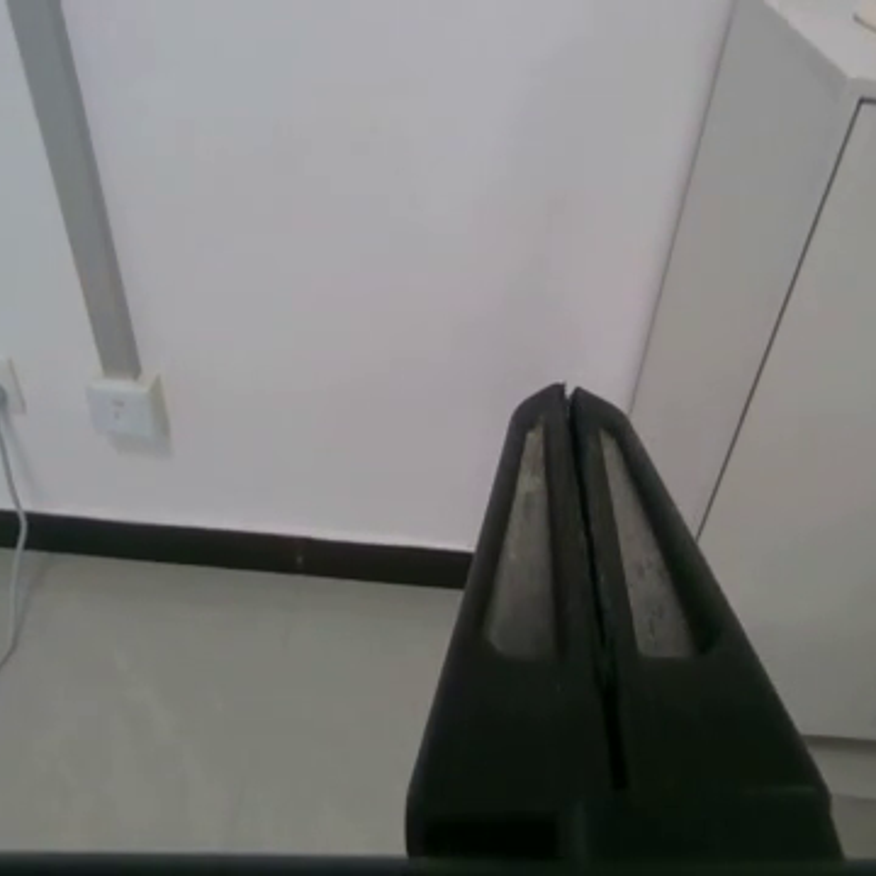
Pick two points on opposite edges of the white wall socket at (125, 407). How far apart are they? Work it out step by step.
True size: about 6.8 cm
Edges: (91, 407), (161, 407)
Size in the image = 161 - 91 = 70 px
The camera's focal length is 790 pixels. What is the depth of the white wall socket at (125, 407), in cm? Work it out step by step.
Distance = focal length * true size / size in the image = 790 * 6.8 / 70 = 76.7 cm
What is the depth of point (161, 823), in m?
0.713
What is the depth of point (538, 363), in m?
0.745
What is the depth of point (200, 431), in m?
0.798
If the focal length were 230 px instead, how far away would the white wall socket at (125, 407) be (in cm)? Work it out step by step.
Distance = focal length * true size / size in the image = 230 * 6.8 / 70 = 22.3 cm
